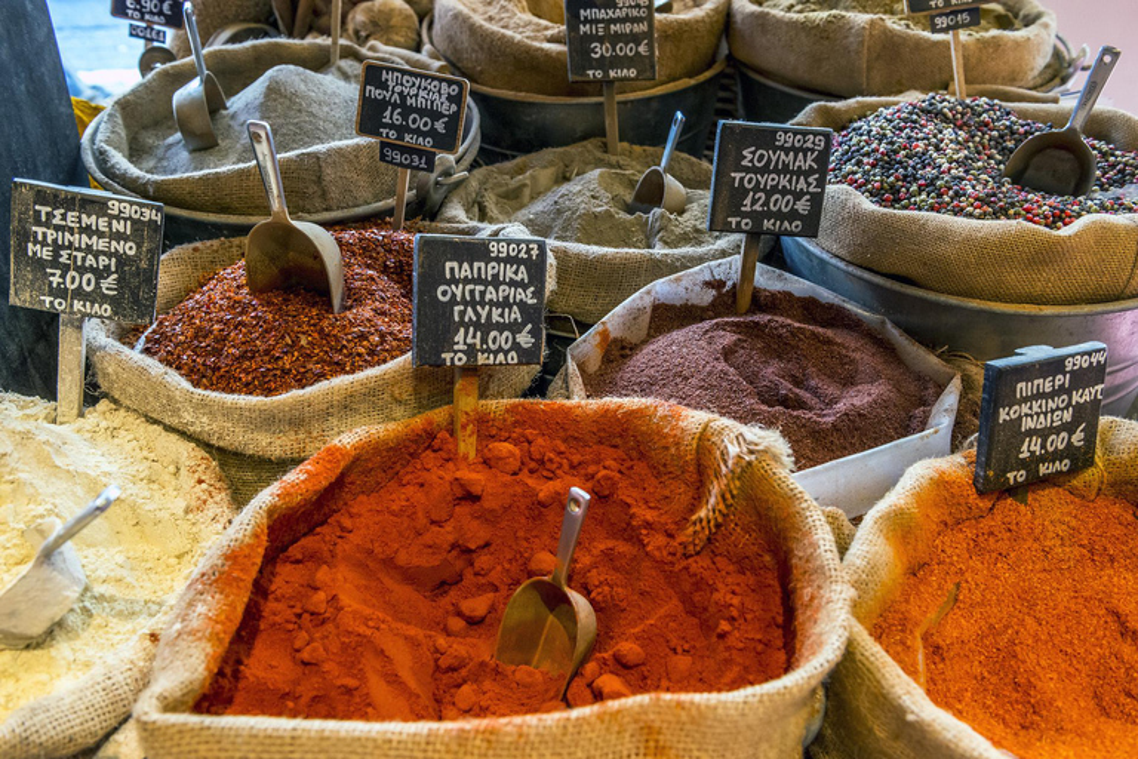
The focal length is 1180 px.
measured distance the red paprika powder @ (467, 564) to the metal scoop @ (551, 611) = 13 centimeters
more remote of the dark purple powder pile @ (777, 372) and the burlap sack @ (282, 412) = the dark purple powder pile
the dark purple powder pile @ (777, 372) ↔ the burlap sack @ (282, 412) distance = 60 centimeters
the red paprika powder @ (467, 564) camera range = 121 centimeters
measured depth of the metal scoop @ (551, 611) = 112 centimeters
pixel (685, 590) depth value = 116 centimeters
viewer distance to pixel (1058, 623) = 115 centimeters
